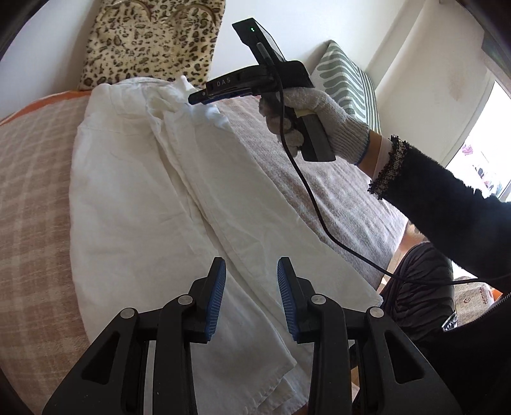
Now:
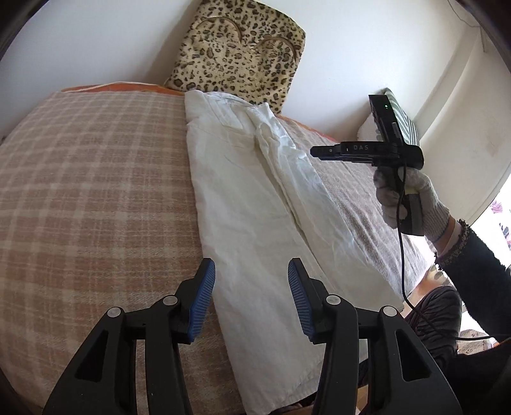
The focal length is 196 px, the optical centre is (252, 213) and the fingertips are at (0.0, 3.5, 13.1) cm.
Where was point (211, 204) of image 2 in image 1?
[84, 220]
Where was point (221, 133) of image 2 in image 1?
[114, 125]
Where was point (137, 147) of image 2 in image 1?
[30, 173]
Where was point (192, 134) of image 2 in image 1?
[78, 138]
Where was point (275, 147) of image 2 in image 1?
[170, 121]
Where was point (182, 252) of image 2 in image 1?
[63, 291]
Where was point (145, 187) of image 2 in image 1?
[32, 219]
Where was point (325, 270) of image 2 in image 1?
[247, 277]
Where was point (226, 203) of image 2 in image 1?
[100, 214]
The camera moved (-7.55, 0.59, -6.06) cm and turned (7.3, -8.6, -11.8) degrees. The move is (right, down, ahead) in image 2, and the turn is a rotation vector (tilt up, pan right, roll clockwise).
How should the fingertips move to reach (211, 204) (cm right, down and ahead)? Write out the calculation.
In image 1: (84, 220)
Lens distortion: too large to triangulate
Depth: about 19.2 cm
Right of the camera = (x - centre x) * depth / focal length = (211 - 252) * 19.2 / 196 = -4.0 cm
Down from the camera = (y - centre y) * depth / focal length = (204 - 213) * 19.2 / 196 = -0.9 cm
From the fingertips = (right, down, depth) - fingertips = (-4.0, -0.9, 19.2) - (0.0, 3.5, 13.1) = (-4.0, -4.4, 6.1) cm
If I closed now, would that point be between the fingertips? no
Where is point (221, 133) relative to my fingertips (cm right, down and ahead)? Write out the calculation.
In image 1: (114, 125)
Lens distortion: too large to triangulate
Depth: about 28.7 cm
Right of the camera: about -4.8 cm
Down from the camera: about -12.5 cm
From the fingertips = (right, down, depth) - fingertips = (-4.8, -12.5, 28.7) - (0.0, 3.5, 13.1) = (-4.8, -16.0, 15.6) cm
If I closed now, would that point be between the fingertips? no
